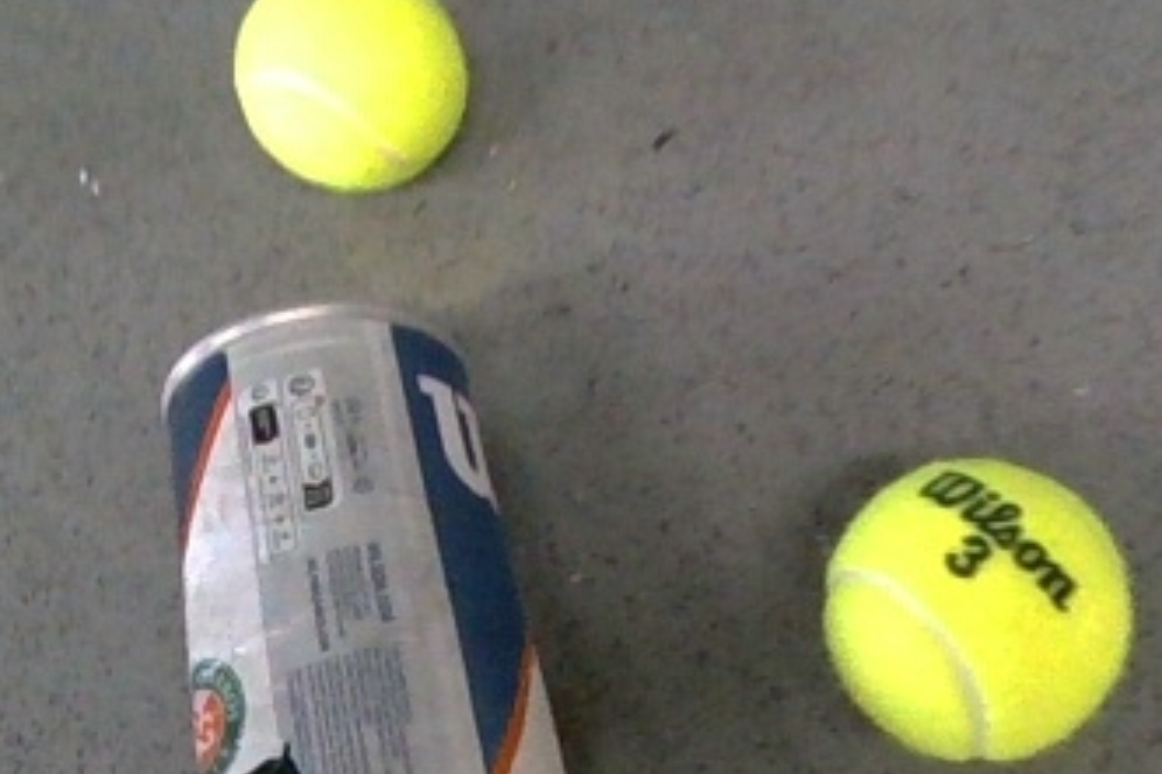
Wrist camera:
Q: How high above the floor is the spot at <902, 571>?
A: 5.5 centimeters.
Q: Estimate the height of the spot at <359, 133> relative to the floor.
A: 3.2 centimeters.
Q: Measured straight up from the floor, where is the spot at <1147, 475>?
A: 0.0 centimeters.
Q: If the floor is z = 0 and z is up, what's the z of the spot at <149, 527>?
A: 0.0 centimeters.
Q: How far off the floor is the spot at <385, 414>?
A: 7.1 centimeters.
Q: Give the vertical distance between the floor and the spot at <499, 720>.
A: 6.3 centimeters.
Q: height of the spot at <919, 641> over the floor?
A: 5.2 centimeters.
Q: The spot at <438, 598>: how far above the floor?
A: 6.9 centimeters.
